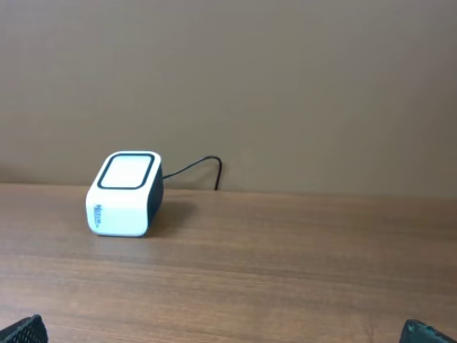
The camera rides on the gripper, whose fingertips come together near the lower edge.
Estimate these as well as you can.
Exercise: find the lateral displacement from the fingertips to the white barcode scanner. A rough figure will do. Spell it out. -> thirteen centimetres left
What's the camera's distance to the white barcode scanner? A rough figure will do. Spell it out. -> forty-nine centimetres
